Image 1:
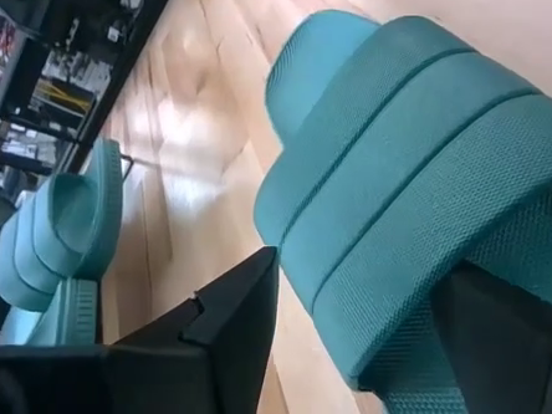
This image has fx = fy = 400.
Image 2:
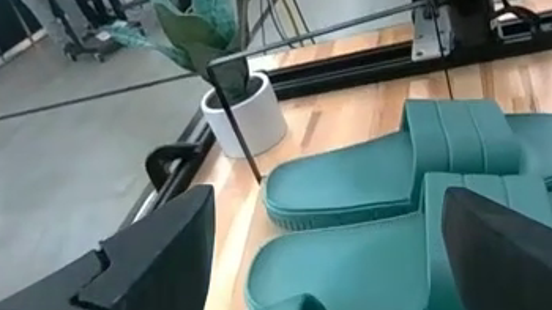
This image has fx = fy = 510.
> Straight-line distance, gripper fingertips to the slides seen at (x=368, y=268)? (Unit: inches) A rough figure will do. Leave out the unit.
12
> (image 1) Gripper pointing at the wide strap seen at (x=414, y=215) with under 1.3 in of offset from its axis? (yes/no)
yes
